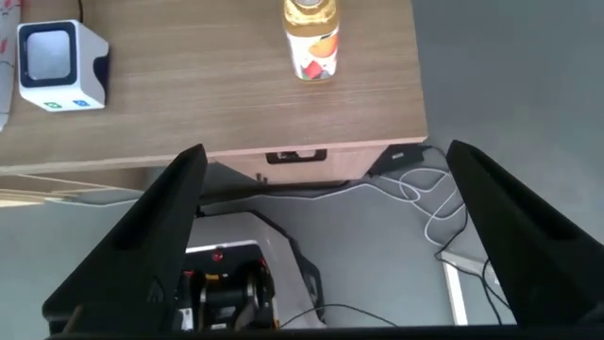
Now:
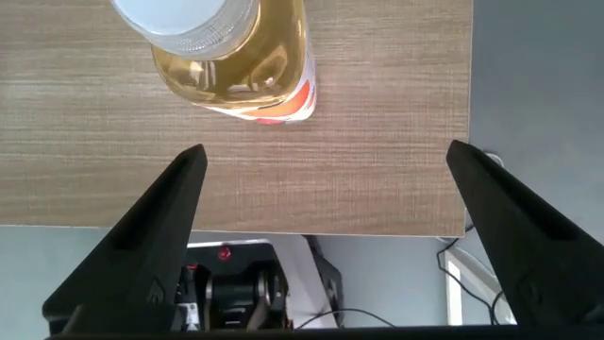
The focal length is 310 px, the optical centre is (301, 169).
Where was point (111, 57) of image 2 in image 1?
[208, 52]
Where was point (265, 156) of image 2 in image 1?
[299, 96]
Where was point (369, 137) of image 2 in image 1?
[355, 81]
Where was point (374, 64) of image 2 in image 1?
[353, 45]
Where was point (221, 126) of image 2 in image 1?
[273, 82]
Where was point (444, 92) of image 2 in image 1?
[391, 56]
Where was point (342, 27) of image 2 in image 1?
hidden
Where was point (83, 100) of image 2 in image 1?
[191, 76]
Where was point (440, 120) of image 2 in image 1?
[391, 70]
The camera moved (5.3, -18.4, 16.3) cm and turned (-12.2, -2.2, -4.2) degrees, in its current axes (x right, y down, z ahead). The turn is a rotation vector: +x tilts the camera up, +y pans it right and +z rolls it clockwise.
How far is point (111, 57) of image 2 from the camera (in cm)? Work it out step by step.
Match in image 1: (208, 52)
Lens distortion: small
Corrected for the turn = (208, 52) rotated by (12.2, 2.2, 4.2) degrees = (223, -37)
Parallax in x = 223 - 111 = 112 px
Pixels from centre = 223 - 301 = -78 px
Depth = (focal length * move right - pixels from centre * move ahead) / parallax = (310 * 5.3 - (-78) * 16.3) / 112 = (1643 - (-1271.4)) / 112 = 2914.4 / 112 = 26.0 cm
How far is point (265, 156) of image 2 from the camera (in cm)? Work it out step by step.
Match in image 1: (299, 96)
Lens distortion: small
Corrected for the turn = (299, 96) rotated by (12.2, 2.2, 4.2) degrees = (320, 22)
Parallax in y = 22 - 156 = -134 px
Pixels from centre = 22 - 169 = -147 px
Depth = (focal length * move down - pixels from centre * move ahead) / parallax = (310 * (-18.4) - (-147) * 16.3) / (-134) = (-5704 - (-2396.1)) / (-134) = -3307.9 / (-134) = 24.7 cm
